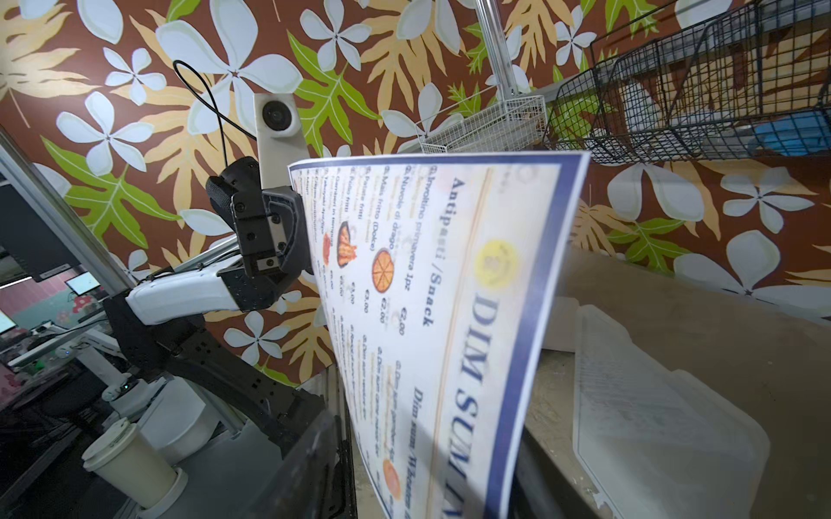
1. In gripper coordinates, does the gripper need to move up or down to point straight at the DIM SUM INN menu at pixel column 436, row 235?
Up.
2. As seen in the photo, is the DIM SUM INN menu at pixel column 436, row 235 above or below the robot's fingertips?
Above.
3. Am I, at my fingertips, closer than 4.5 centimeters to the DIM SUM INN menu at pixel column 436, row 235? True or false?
False.
